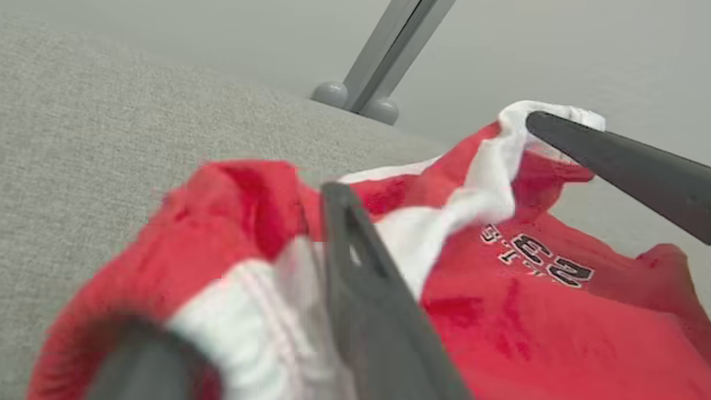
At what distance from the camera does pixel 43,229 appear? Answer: 16.3 cm
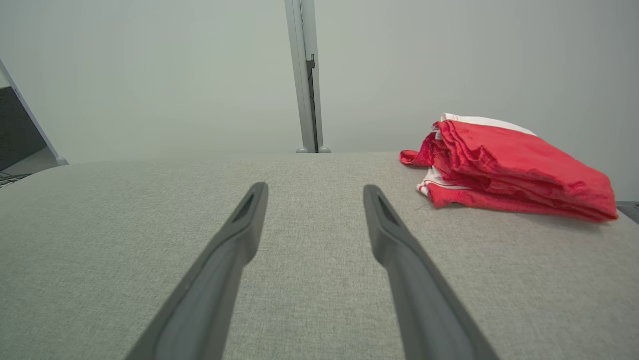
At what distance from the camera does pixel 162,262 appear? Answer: 24.2 cm
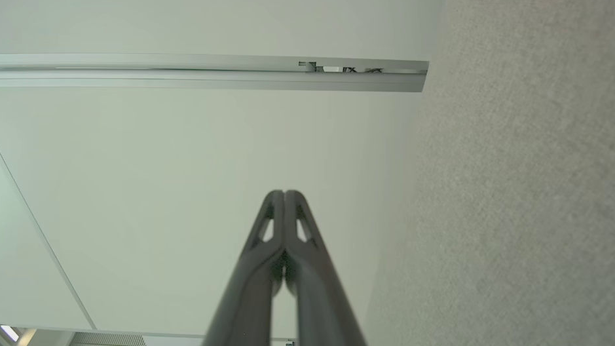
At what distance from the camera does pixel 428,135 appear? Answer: 34.7 cm
